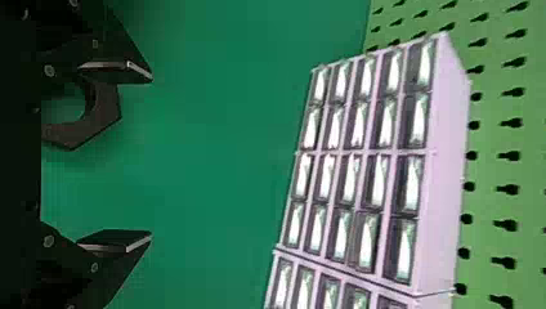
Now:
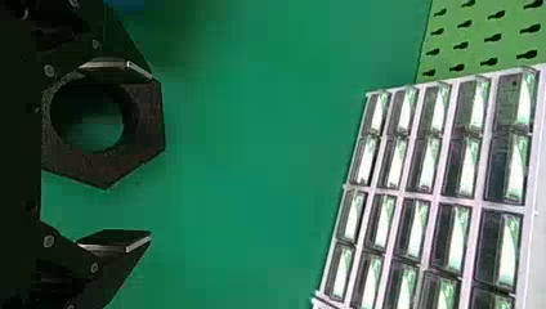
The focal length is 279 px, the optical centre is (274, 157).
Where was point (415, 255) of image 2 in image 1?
[349, 200]
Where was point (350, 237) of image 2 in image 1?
[301, 194]
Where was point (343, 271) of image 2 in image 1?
[296, 223]
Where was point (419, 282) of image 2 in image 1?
[352, 221]
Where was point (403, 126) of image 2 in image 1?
[340, 95]
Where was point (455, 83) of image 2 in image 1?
[380, 54]
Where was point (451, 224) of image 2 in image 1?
[375, 171]
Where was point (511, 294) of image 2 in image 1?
[415, 217]
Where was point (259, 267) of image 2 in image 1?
[221, 222]
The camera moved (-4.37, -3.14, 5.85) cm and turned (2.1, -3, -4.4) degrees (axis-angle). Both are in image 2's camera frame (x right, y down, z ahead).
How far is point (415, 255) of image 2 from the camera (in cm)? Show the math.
Match in image 1: (349, 200)
Lens distortion: small
Without the rotation = (349, 200) rotated by (-2.1, 3, 4.4) degrees = (361, 218)
Shift in x = 361 - 415 = -54 px
Pixels from centre = 361 - 274 = 87 px
Depth = (focal length * move right - pixels from centre * move ahead) / shift = (279 * (-4.37) - 87 * 5.85) / (-54) = (-1219.23 - 508.95) / (-54) = -1728.18 / (-54) = 32.0 cm
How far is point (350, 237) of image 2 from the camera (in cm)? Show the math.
Match in image 1: (301, 194)
Lens distortion: small
Without the rotation = (301, 194) rotated by (-2.1, 3, 4.4) degrees = (313, 207)
Shift in x = 313 - 350 = -37 px
Pixels from centre = 313 - 274 = 39 px
Depth = (focal length * move right - pixels from centre * move ahead) / shift = (279 * (-4.37) - 39 * 5.85) / (-37) = (-1219.23 - 228.15) / (-37) = -1447.38 / (-37) = 39.1 cm
